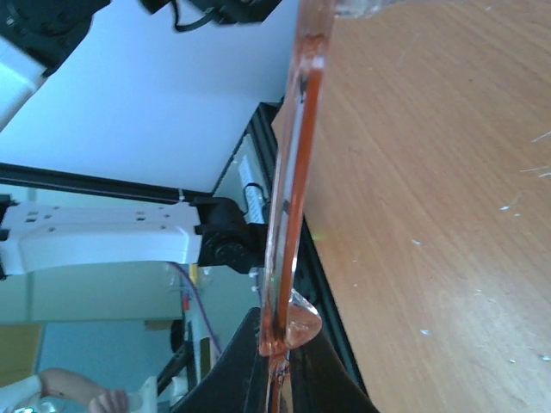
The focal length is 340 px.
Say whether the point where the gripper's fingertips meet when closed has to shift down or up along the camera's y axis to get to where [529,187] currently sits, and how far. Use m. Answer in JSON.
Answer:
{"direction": "up", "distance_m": 0.046}

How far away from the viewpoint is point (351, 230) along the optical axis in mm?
401

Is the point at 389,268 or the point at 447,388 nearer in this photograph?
the point at 447,388

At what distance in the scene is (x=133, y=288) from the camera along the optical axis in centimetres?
132.8

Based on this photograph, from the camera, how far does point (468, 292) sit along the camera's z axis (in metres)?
0.273

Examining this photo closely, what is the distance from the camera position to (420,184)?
0.326 m

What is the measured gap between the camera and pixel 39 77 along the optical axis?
245mm

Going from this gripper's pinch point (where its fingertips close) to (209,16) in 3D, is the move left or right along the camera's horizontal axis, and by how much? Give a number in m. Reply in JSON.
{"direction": "left", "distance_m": 0.040}

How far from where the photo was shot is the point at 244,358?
65mm

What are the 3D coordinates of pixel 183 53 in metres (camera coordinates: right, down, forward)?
(-0.152, -0.251, 0.555)

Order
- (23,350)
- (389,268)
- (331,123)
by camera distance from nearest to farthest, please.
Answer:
1. (389,268)
2. (331,123)
3. (23,350)

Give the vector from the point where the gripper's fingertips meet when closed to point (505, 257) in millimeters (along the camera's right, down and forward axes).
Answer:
(173, 7, 157)

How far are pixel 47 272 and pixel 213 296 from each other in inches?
28.85

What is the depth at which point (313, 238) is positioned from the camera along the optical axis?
18.18 inches

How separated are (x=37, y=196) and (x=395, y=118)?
701 millimetres

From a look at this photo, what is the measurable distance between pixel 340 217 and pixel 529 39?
0.805 ft

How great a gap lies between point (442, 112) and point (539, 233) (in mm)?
137

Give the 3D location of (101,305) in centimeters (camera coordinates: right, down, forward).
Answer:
(-70.4, 40.8, 135.1)

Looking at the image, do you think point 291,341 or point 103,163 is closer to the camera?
point 291,341

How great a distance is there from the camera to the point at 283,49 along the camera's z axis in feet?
1.934

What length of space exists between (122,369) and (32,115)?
2272mm

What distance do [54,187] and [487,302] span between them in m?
0.746

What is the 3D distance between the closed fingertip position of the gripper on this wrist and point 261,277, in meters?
0.486

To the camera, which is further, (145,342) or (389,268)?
(145,342)

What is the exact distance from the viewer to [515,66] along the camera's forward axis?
0.264 m

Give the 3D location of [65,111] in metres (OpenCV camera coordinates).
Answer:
(-0.366, -0.163, 0.583)

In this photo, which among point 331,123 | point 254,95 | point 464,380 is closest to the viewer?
point 464,380
